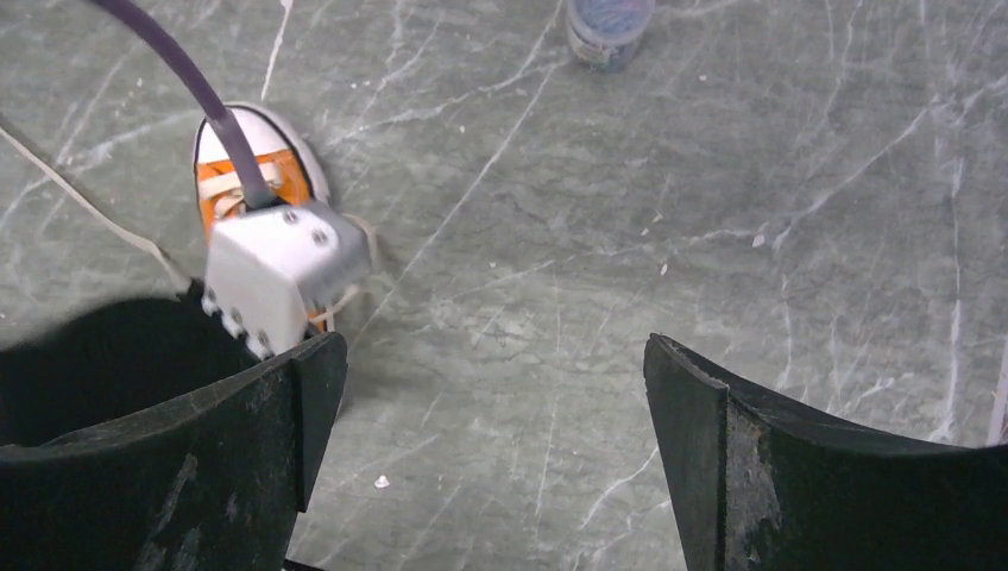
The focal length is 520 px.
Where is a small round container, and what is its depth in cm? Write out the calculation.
Position in the image: (606, 23)
Edge pixels: (568, 36), (641, 36)
Span in pixels = 641 - 568 = 73 px
Real span ≈ 5.0 cm
Distance from the camera = focal length * real span / span in pixels = 520 * 5.0 / 73 = 35.6 cm
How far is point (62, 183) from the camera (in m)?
0.404
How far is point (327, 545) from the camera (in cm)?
38.0
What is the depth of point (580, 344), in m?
0.388
